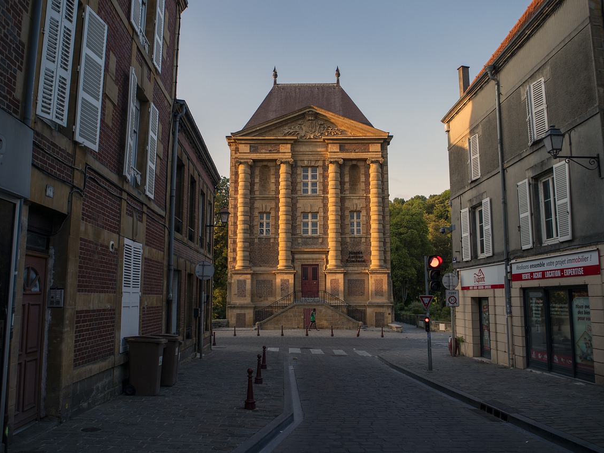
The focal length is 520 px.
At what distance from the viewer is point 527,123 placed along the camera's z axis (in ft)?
47.0

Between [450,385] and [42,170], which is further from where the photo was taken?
[450,385]

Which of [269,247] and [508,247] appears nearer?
[508,247]

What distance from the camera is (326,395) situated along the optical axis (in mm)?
11065

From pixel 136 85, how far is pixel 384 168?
108ft

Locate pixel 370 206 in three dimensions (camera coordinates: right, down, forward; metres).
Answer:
(5.51, -1.58, 41.44)

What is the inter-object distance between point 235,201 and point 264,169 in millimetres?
3568

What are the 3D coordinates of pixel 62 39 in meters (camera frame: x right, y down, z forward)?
(-3.35, -2.62, 7.28)

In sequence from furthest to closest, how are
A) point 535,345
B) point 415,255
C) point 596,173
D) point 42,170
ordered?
point 415,255 > point 535,345 > point 596,173 > point 42,170

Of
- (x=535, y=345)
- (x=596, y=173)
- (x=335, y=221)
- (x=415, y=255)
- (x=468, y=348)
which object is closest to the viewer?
(x=596, y=173)

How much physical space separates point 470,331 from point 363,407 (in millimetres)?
9224

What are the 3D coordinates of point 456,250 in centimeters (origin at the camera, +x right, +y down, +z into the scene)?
(585, 91, 1956)

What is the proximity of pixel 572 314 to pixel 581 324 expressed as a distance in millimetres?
427

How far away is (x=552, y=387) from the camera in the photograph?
36.7 ft

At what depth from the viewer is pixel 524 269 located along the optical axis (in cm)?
1414

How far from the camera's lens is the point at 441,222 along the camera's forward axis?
66.7 meters

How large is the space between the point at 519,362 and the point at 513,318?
3.97ft

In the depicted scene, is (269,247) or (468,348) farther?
(269,247)

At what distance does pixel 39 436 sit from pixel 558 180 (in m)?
11.9

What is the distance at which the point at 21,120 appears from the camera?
6.25 metres

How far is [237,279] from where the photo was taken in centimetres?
4019

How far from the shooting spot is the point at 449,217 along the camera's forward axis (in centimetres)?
6827

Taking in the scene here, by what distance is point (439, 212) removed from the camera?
7041cm
